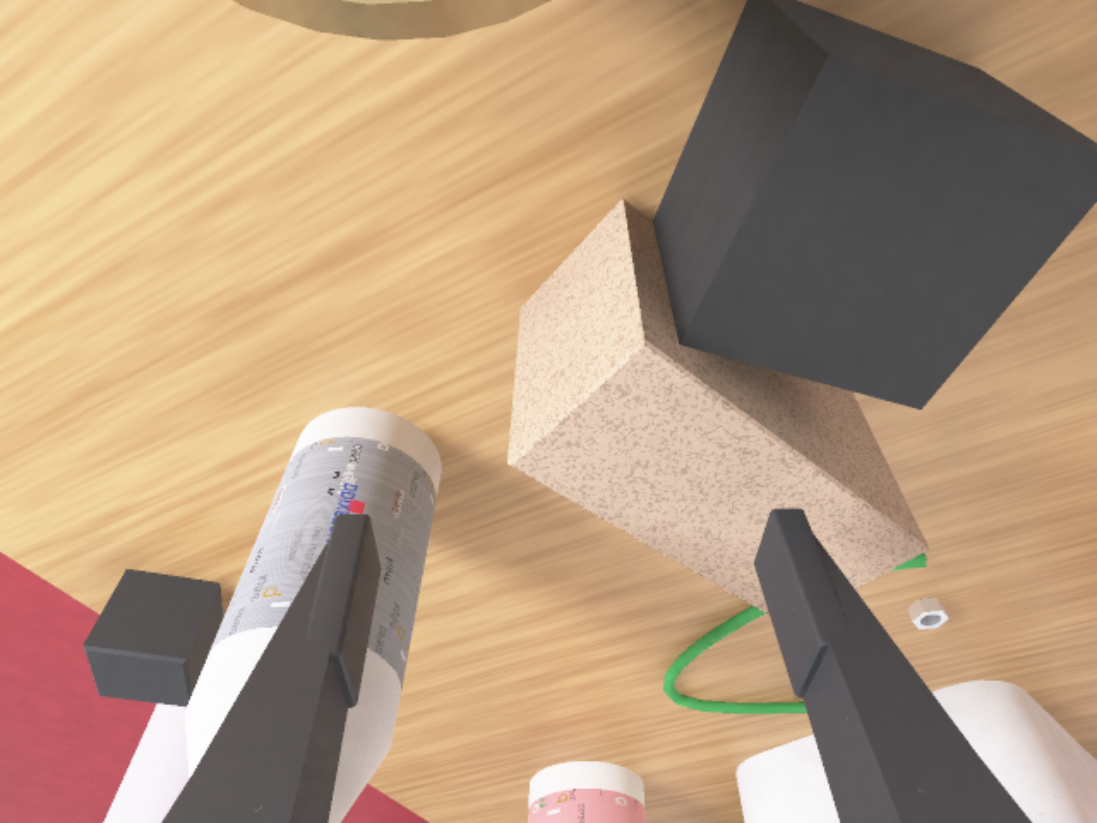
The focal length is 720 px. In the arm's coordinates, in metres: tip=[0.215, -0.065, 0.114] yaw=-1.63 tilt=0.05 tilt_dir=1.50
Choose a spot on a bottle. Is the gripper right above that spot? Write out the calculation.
Bottle: pixel (295, 530)
Where the gripper would land: (569, 475)
Error right in the picture ≈ -0.076 m
Error up in the picture ≈ -0.039 m
Picture right, in the arm's axes = (cos(yaw), sin(yaw)) = (cos(-1.63), sin(-1.63)) = (-0.059, -0.998)
Picture up, in the arm's axes = (-sin(yaw), cos(yaw)) = (0.998, -0.059)
Move = error right × picture right + error up × picture up = -0.076 × (-0.059, -0.998) + (-0.039) × (0.998, -0.059) = (-0.034, 0.078) m
Target = tip + move = (0.215, -0.065) + (-0.034, 0.078) = (0.181, 0.013) m
Length of the move = √((-0.034)² + 0.078²) = 0.085 m
Lined up (within 0.02 m)? 0.085 ≥ 0.02, so no
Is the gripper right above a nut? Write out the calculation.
Nut: pixel (928, 612)
Where the gripper would land: (569, 475)
Error right in the picture ≈ 0.156 m
Error up in the picture ≈ -0.137 m
Picture right, in the arm's axes = (cos(yaw), sin(yaw)) = (cos(-1.63), sin(-1.63)) = (-0.059, -0.998)
Picture up, in the arm's axes = (-sin(yaw), cos(yaw)) = (0.998, -0.059)
Move = error right × picture right + error up × picture up = 0.156 × (-0.059, -0.998) + (-0.137) × (0.998, -0.059) = (-0.146, -0.148) m
Target = tip + move = (0.215, -0.065) + (-0.146, -0.148) = (0.069, -0.213) m
Length of the move = √((-0.146)² + (-0.148)²) = 0.208 m
Lined up (within 0.02 m)? 0.208 ≥ 0.02, so no
